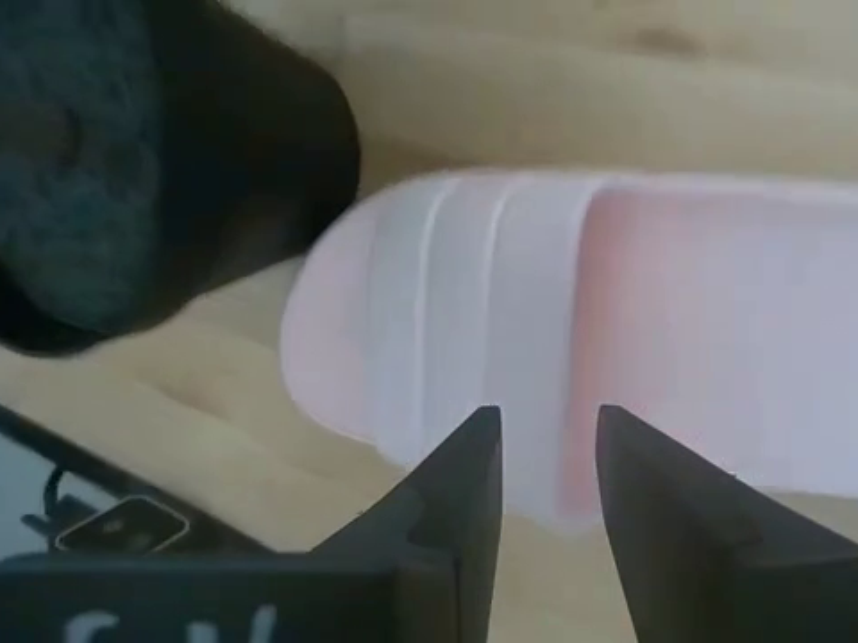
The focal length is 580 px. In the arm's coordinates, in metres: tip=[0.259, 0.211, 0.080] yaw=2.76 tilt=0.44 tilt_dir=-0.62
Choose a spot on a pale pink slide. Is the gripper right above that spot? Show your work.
Pale pink slide: at (824, 324)
Going straight down, the gripper lands at: (633, 335)
Error right in the image: about 0.048 m
Error up in the image: about 0.007 m
Image right, in the arm's axes = (cos(yaw), sin(yaw)) = (cos(2.76), sin(2.76)) = (-0.928, 0.372)
Image up, in the arm's axes = (-sin(yaw), cos(yaw)) = (-0.372, -0.928)
Move = error right * image right + error up * image up = 0.048 * (-0.928, 0.372) + 0.007 * (-0.372, -0.928) = (-0.047, 0.011) m
Goal = tip + move = (0.259, 0.211) + (-0.047, 0.011) = (0.212, 0.222) m
Distance to move = sqrt((-0.047)^2 + 0.011^2) = 0.048 m
Lined up (within 0.02 m)? 0.048 >= 0.02, so no
